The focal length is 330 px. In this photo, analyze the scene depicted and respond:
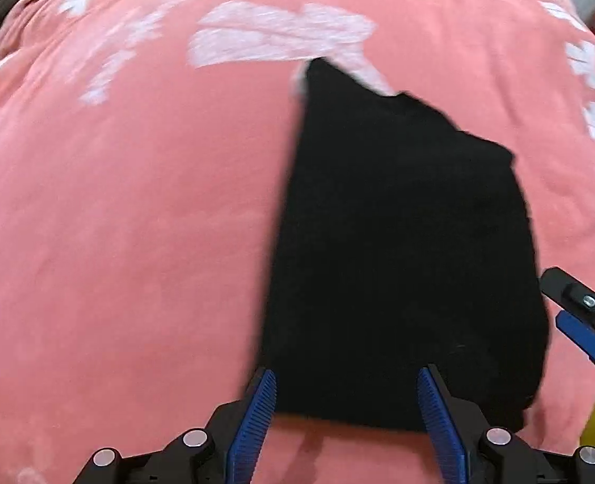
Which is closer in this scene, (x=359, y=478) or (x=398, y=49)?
(x=359, y=478)

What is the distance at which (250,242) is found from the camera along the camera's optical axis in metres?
0.204

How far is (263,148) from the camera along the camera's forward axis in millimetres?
236

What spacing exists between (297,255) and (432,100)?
0.274 metres

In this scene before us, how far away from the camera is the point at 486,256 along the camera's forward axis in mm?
233

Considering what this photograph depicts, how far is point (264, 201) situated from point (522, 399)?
0.861ft

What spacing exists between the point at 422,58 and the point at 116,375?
19.73 inches

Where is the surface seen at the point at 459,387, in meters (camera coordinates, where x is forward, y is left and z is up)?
(0.192, -0.113, -0.101)

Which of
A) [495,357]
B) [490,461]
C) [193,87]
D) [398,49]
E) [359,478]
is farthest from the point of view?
[398,49]

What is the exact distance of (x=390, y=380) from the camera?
184 mm

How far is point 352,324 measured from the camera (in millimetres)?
190

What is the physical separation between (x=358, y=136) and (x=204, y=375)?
7.99 inches

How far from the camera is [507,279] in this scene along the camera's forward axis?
232mm

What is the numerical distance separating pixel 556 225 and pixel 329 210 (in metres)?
0.326

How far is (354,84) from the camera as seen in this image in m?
0.279

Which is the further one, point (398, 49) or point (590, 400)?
point (398, 49)

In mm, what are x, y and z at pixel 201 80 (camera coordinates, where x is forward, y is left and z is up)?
(261, 90, 147)

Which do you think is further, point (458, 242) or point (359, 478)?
point (458, 242)

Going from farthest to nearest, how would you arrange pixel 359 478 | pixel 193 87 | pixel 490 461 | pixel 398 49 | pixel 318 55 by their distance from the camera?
pixel 398 49 > pixel 318 55 > pixel 193 87 > pixel 359 478 > pixel 490 461

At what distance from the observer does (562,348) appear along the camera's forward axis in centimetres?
24.4

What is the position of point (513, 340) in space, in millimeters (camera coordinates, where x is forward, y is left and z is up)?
(215, -176, -77)

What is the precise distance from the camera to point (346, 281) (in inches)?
7.82

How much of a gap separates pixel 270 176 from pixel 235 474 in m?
0.192
